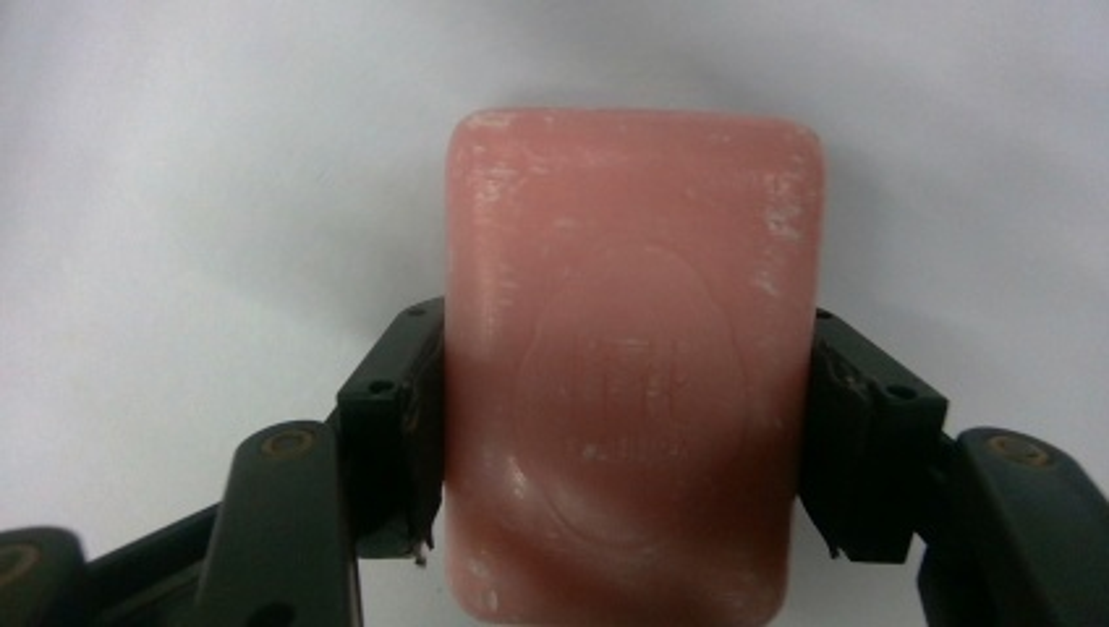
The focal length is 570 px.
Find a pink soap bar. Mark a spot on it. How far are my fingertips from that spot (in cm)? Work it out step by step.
Where the fingertips would meet: at (598, 346), depth ≈ 11.2 cm
Pink soap bar: at (634, 223), depth ≈ 6.6 cm
Ahead = object depth - fingertip depth = 6.6 - 11.2 = -4.6 cm
Right of the fingertips ≈ 0.0 cm
Down from the fingertips ≈ -1.7 cm
Total distance = √(ahead² + right² + down²) = √((-4.6)² + 0.0² + (-1.7)²) = 4.9 cm
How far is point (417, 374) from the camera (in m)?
0.069
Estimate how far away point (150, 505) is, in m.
0.114
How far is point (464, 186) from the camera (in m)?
0.067
